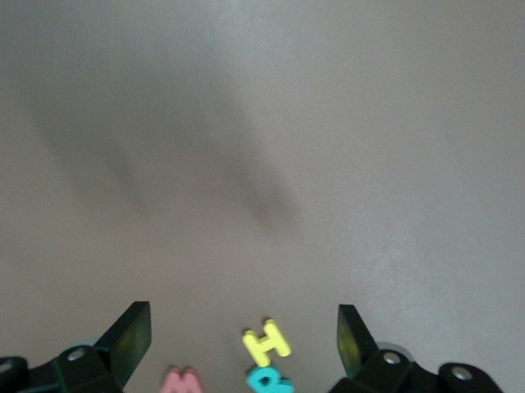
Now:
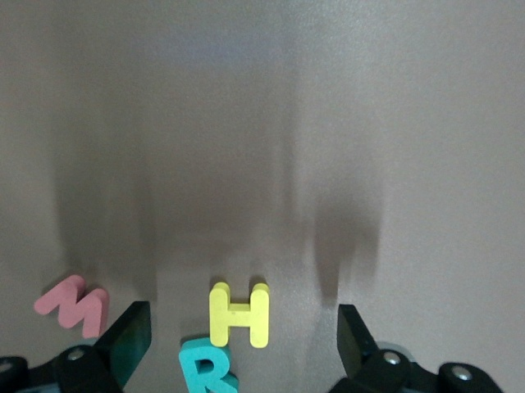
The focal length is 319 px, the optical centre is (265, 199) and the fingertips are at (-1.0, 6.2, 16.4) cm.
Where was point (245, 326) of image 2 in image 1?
[272, 348]
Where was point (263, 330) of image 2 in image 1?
[283, 345]
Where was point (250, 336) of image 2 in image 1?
[278, 352]
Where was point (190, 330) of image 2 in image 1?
[246, 364]
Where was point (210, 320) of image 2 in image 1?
[251, 353]
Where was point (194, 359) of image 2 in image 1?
[256, 379]
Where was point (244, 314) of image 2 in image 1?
[268, 341]
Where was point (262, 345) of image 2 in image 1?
[287, 354]
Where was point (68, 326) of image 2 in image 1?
out of view
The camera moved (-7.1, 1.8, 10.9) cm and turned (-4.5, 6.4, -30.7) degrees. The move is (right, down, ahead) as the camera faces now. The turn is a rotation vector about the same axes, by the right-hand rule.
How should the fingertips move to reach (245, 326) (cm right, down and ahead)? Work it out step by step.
Same point in image 1: (272, 348)
Lens distortion: small
Corrected for the turn = (272, 348) rotated by (4.5, -6.4, 30.7) degrees = (169, 296)
Shift in x = 169 - 245 = -76 px
Pixels from centre = 169 - 265 = -96 px
Depth = (focal length * move right - pixels from centre * move ahead) / shift = (319 * (-7.1) - (-96) * 10.9) / (-76) = (-2264.9 - (-1046.4)) / (-76) = -1218.5 / (-76) = 16.0 cm
Right of the camera = (x - centre x) * depth / focal length = (245 - 265) * 16.0 / 319 = -1.0 cm
Down from the camera = (y - centre y) * depth / focal length = (326 - 199) * 16.0 / 319 = 6.4 cm
From the fingertips = (right, down, depth) - fingertips = (-1.0, 6.4, 16.0) - (-1.0, 6.2, 16.4) = (0.0, 0.2, -0.4) cm
Would closing now pinch that exact spot? yes
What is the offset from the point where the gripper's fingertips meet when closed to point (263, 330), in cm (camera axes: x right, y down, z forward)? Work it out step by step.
Same point in image 1: (283, 345)
Lens distortion: small
Corrected for the turn = (283, 345) rotated by (4.5, -6.4, 30.7) degrees = (180, 298)
Shift in x = 180 - 263 = -83 px
Pixels from centre = 180 - 265 = -85 px
Depth = (focal length * move right - pixels from centre * move ahead) / shift = (319 * (-7.1) - (-85) * 10.9) / (-83) = (-2264.9 - (-926.5)) / (-83) = -1338.4 / (-83) = 16.1 cm
Right of the camera = (x - centre x) * depth / focal length = (263 - 265) * 16.1 / 319 = -0.1 cm
Down from the camera = (y - centre y) * depth / focal length = (330 - 199) * 16.1 / 319 = 6.6 cm
From the fingertips = (right, down, depth) - fingertips = (-0.1, 6.6, 16.1) - (-1.0, 6.2, 16.4) = (0.9, 0.4, -0.3) cm
Would closing now pinch that exact spot? yes
